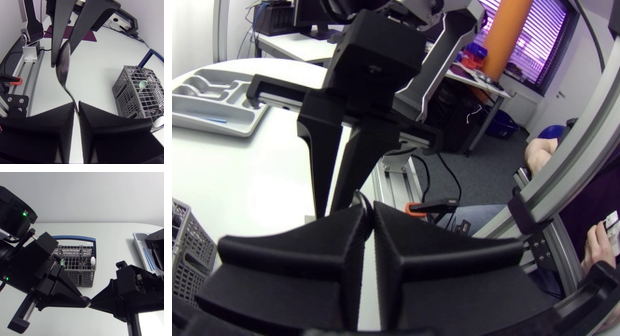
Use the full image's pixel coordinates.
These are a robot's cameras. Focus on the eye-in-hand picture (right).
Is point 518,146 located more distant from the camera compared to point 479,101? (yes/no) Yes
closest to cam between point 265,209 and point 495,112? Point 265,209
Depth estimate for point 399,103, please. ~0.39 metres
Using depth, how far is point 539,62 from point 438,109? ~2.35 metres
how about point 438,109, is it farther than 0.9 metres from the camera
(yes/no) Yes
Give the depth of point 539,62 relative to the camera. ~2.53 metres
